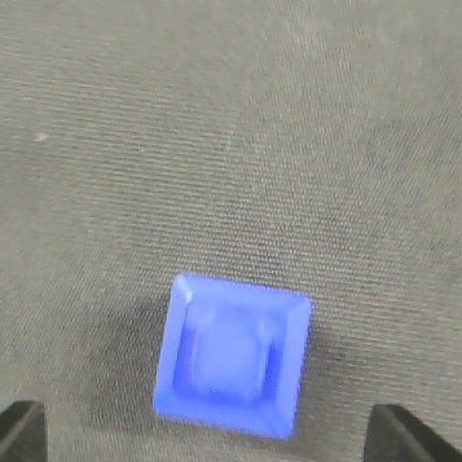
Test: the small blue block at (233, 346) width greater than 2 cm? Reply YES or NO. YES
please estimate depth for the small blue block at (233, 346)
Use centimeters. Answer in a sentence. The range from the camera to the small blue block at (233, 346) is 19.3 cm.
